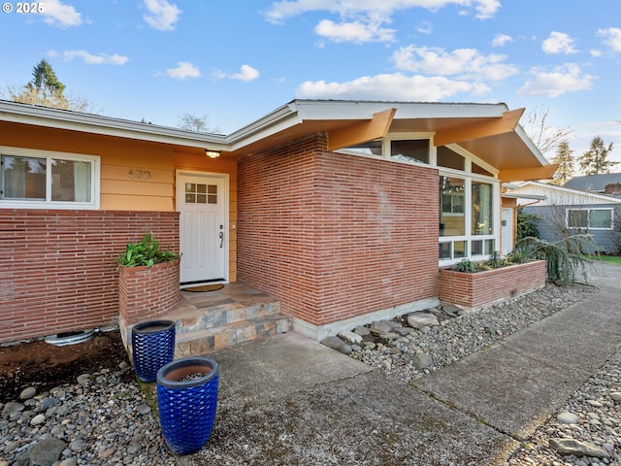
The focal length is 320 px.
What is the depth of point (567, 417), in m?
2.693
